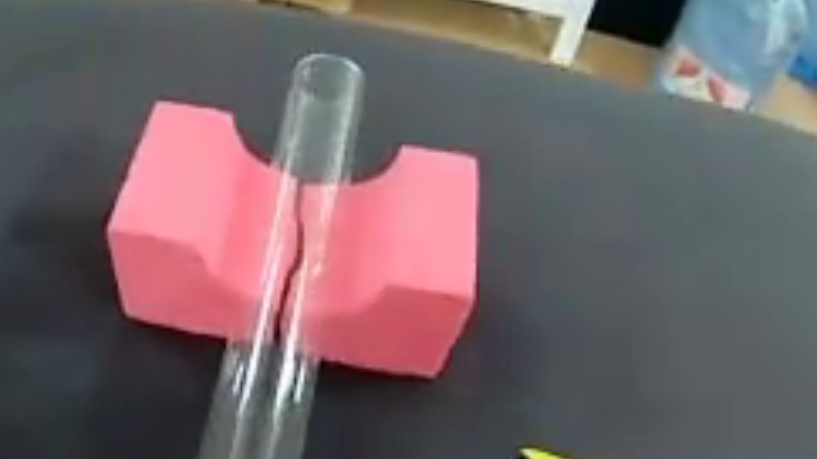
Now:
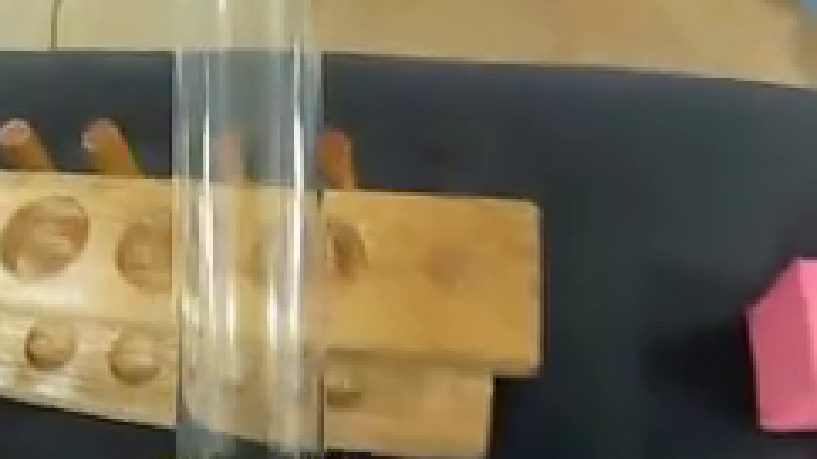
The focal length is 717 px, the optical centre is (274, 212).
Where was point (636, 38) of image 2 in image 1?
hidden
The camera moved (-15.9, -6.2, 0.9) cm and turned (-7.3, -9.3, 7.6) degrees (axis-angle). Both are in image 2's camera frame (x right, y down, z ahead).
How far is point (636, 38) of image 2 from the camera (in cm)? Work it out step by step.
Same point in image 1: hidden, so can't triangulate
Depth by eye ≈ 124.6 cm
